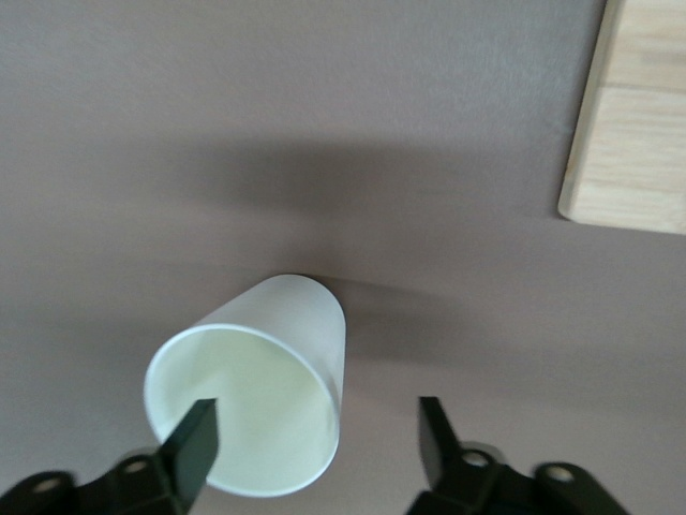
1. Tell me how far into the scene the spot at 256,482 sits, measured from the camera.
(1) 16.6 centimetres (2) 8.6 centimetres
(1) 16.6 centimetres
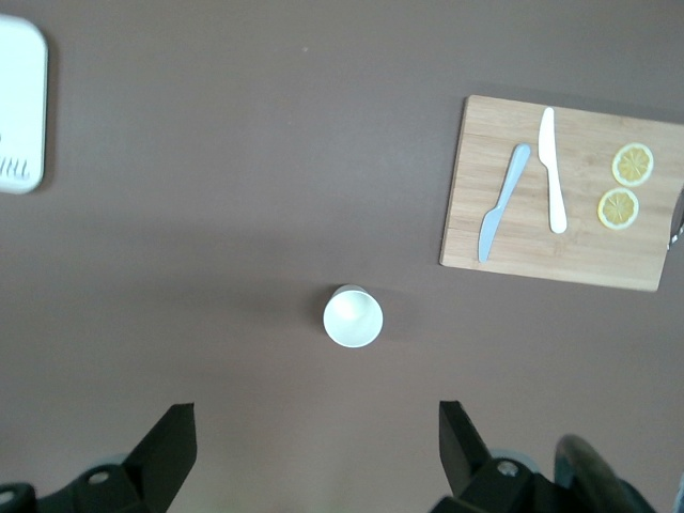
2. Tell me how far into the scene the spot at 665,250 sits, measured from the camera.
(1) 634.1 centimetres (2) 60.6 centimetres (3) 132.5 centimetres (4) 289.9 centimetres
(2) 60.6 centimetres
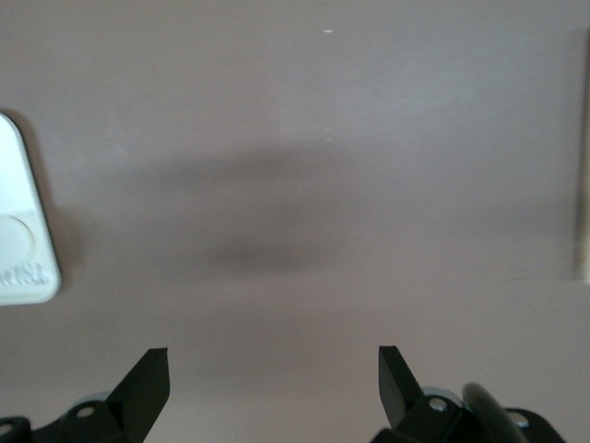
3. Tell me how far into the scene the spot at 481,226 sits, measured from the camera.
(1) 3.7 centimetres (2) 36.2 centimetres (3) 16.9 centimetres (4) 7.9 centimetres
(2) 36.2 centimetres
